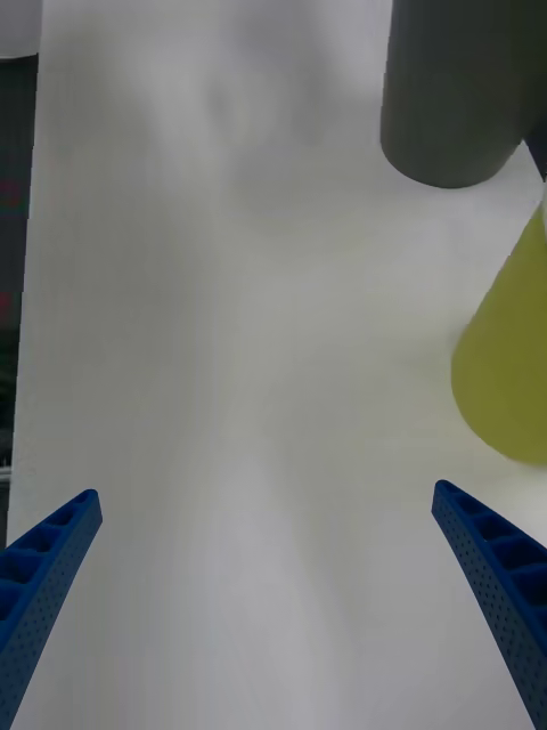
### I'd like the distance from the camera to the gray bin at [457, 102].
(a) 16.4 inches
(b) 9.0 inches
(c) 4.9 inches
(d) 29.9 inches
(a) 16.4 inches

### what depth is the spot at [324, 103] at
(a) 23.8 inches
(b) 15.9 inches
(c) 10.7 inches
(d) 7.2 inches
(a) 23.8 inches

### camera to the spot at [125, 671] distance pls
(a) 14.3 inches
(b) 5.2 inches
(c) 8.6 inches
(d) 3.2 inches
(a) 14.3 inches

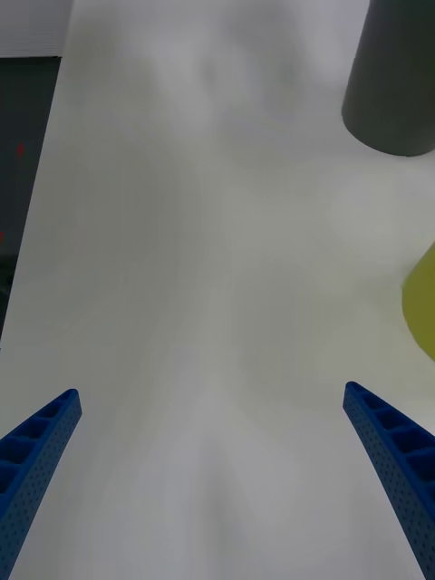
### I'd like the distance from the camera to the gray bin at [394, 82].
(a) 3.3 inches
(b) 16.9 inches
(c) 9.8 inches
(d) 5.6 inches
(b) 16.9 inches

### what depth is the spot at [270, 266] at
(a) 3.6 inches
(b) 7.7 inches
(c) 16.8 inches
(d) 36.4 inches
(c) 16.8 inches

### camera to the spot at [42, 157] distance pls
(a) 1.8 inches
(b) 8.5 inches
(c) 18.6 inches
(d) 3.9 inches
(c) 18.6 inches

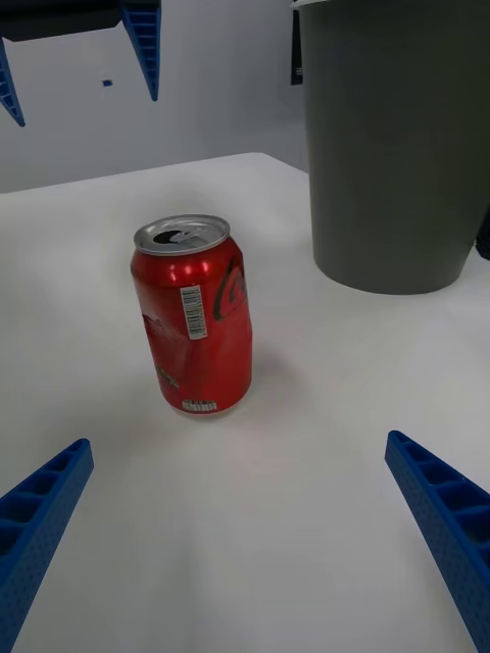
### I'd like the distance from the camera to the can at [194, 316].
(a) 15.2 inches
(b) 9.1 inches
(b) 9.1 inches

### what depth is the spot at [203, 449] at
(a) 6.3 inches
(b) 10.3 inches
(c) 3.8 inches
(b) 10.3 inches

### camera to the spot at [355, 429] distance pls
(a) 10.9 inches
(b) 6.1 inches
(a) 10.9 inches

